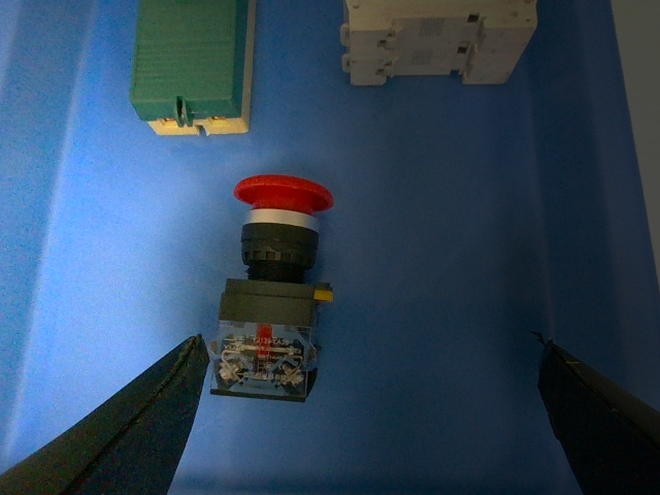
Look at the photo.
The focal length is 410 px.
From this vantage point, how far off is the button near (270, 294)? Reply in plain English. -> 141 mm.
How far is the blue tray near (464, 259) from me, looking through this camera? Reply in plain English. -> Looks like 174 mm.
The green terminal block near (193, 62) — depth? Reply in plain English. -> 166 mm.
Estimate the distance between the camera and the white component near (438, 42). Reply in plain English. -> I'd say 171 mm.
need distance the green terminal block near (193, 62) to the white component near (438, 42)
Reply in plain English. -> The distance is about 102 mm.
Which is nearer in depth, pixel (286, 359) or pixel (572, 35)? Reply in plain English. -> Going with pixel (286, 359).
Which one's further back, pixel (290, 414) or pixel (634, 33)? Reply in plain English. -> That's pixel (634, 33).
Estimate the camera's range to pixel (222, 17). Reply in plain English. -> Somewhere near 169 mm.
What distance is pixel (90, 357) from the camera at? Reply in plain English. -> The depth is 170 mm.
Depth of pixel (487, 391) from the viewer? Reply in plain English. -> It's about 160 mm away.
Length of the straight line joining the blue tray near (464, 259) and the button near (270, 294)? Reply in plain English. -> Best guess: 85 mm.
